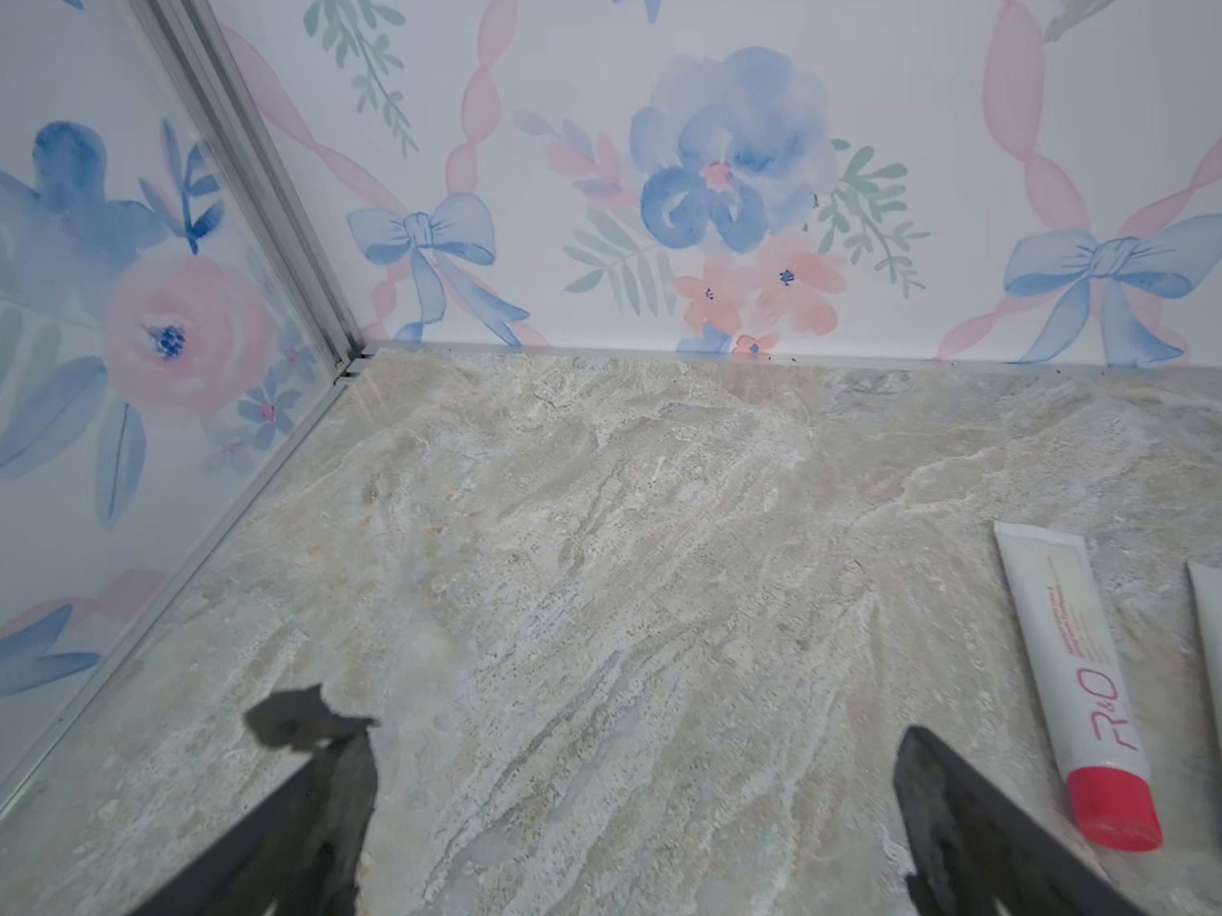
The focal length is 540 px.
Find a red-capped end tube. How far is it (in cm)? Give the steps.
Location: (1080, 671)
Edge pixels: (1038, 696), (1122, 673)
Apparent size = sqrt((1122 - 1038)^2 + (696 - 673)^2) = 87 px
Physical size ≈ 3.9 cm
Depth = focal length * physical size / apparent size = 540 * 3.9 / 87 = 24.2 cm
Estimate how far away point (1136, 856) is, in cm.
22.7
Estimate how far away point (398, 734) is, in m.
0.28
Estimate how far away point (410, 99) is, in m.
0.41
